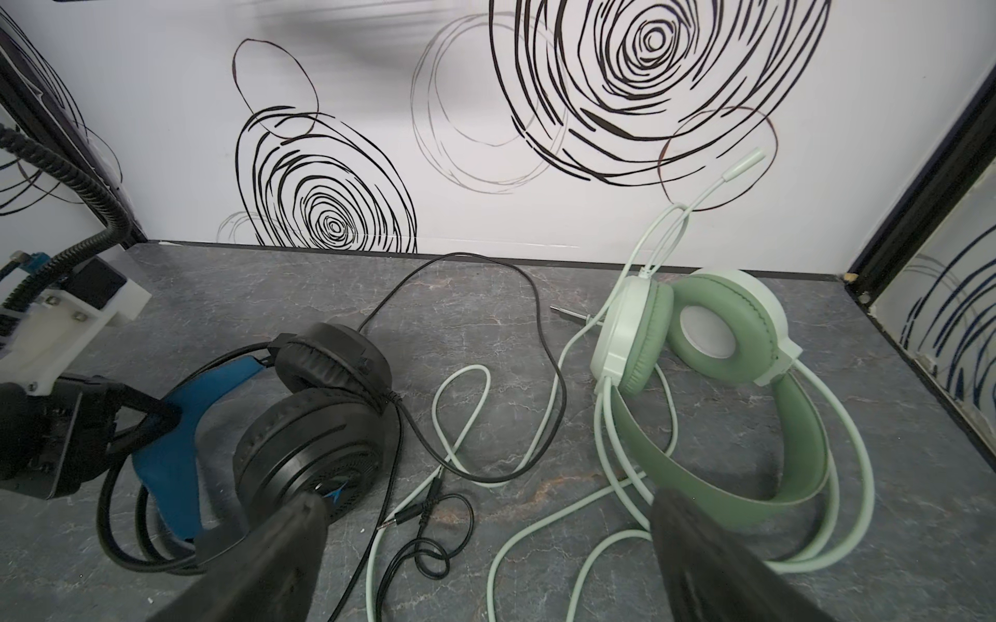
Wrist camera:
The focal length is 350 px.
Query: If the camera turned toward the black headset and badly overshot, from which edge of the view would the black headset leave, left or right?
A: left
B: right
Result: B
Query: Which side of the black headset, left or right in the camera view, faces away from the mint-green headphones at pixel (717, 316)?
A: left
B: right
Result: A
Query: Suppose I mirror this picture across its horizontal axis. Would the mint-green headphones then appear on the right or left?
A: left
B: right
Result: B
